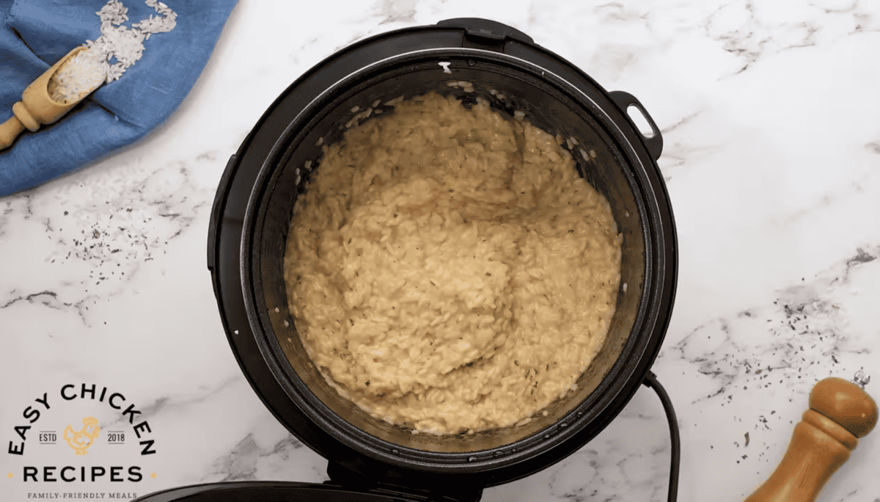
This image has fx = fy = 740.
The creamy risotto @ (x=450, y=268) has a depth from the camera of 0.53 metres.
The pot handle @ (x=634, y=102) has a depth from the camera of 0.47 metres.
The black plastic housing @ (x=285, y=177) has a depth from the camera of 0.47 metres.
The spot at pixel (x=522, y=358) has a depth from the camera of 0.52 metres.
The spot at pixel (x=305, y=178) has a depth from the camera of 0.50 metres.
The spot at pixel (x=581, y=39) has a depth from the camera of 0.57 metres.
